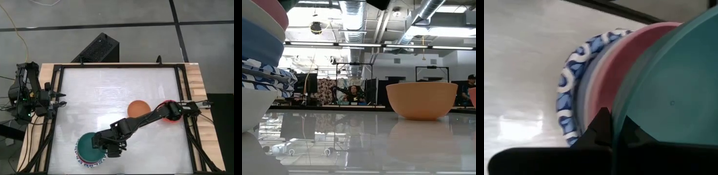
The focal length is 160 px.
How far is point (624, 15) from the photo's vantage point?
26.2 cm

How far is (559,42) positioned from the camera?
0.706ft

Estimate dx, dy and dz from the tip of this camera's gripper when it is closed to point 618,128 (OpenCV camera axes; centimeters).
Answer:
(0.4, 0.0, -3.5)

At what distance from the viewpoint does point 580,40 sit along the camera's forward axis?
229 millimetres

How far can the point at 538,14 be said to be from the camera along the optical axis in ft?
0.651

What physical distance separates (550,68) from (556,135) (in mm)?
100

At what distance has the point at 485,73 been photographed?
0.586 ft

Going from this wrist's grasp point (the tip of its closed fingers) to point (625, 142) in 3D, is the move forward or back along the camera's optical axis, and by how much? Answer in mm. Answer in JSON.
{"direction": "back", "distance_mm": 46}

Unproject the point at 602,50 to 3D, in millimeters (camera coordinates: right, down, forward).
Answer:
(1, -42, 178)

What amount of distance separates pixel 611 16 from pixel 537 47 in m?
0.125

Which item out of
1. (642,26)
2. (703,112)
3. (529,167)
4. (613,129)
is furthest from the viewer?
(642,26)

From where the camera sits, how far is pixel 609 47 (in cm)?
17.1

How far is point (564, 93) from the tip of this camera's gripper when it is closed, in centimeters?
6.8

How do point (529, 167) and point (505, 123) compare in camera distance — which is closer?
point (529, 167)

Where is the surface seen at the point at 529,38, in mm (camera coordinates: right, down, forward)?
(-92, -63, 197)

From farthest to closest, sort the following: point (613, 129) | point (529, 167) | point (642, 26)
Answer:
1. point (642, 26)
2. point (613, 129)
3. point (529, 167)

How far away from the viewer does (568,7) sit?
217mm

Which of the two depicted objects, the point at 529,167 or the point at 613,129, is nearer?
the point at 529,167

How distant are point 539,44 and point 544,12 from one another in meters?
0.041

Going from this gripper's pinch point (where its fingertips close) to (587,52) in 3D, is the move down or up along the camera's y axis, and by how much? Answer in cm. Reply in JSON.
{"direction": "up", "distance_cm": 5.7}

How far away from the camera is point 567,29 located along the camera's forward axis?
8.63 inches

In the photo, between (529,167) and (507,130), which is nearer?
(529,167)

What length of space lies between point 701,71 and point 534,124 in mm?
203

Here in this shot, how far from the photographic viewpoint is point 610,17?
0.250m

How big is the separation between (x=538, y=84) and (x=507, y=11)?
0.317 ft

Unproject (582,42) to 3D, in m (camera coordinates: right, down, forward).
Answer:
(-0.028, -0.067, 0.230)

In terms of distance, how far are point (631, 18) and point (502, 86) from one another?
0.225 m
